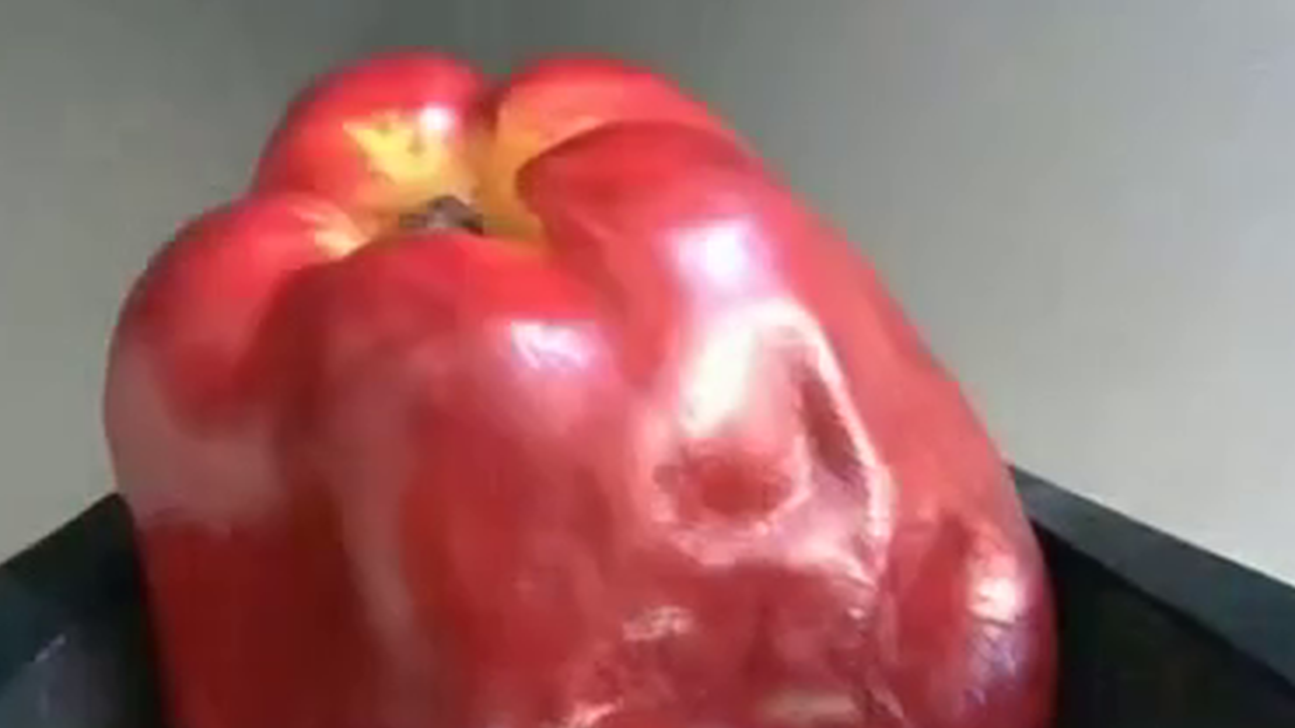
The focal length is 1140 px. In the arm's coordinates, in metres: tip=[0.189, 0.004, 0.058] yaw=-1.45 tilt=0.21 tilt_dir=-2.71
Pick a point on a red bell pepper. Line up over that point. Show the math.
Red bell pepper: pixel (582, 533)
Going straight down, the gripper lands at: (617, 534)
Gap right in the picture ≈ -0.008 m
Gap up in the picture ≈ 0.028 m
Picture right, in the arm's axes = (cos(yaw), sin(yaw)) = (cos(-1.45), sin(-1.45)) = (0.121, -0.993)
Picture up, in the arm's axes = (-sin(yaw), cos(yaw)) = (0.993, 0.121)
Move = gap right · picture right + gap up · picture up = -0.008 · (0.121, -0.993) + 0.028 · (0.993, 0.121) = (0.027, 0.011) m
Goal = tip + move = (0.189, 0.004) + (0.027, 0.011) = (0.216, 0.015) m
Length of the move = √(0.027² + 0.011²) = 0.029 m
Lined up before the move (within 0.02 m)? 0.029 ≥ 0.02, so no
